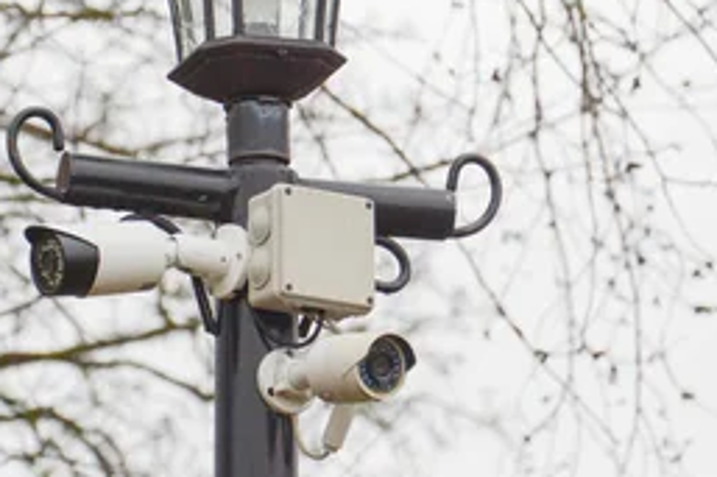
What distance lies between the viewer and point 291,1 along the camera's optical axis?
23.3 ft

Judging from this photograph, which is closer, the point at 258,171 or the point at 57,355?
the point at 258,171

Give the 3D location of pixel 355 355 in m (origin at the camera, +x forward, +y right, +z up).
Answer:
(6.20, 0.00, -0.16)

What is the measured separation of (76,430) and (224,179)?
7698 mm

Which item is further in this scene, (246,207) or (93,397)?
(93,397)

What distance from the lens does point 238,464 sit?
22.0 ft

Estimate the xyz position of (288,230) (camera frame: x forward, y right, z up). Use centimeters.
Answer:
(667, -10, 1)

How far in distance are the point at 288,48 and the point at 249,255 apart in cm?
39

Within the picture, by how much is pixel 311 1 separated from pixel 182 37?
0.23 meters

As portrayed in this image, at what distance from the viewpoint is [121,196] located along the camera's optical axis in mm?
6878

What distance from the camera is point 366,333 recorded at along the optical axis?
20.7 feet

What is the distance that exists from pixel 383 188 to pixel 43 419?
25.5 feet

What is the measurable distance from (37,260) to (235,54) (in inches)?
18.5

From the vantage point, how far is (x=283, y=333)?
6833 mm

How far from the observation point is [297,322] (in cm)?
687

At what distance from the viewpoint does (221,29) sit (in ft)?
23.1

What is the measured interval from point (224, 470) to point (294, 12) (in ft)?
2.60

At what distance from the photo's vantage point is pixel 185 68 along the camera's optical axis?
7.12 metres

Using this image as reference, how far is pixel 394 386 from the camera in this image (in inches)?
248

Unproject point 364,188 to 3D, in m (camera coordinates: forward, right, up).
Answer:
(7.09, 0.01, 0.08)
